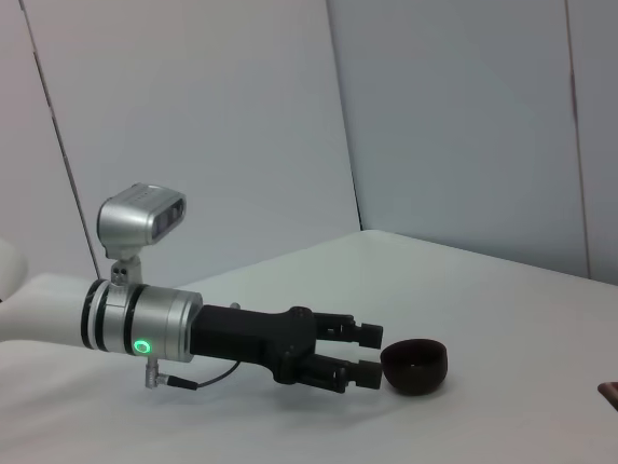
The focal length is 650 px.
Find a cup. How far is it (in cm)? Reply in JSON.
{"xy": [413, 364], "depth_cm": 52.7}
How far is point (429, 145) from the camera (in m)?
0.842
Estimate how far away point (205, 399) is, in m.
0.566
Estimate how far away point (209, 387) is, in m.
0.586
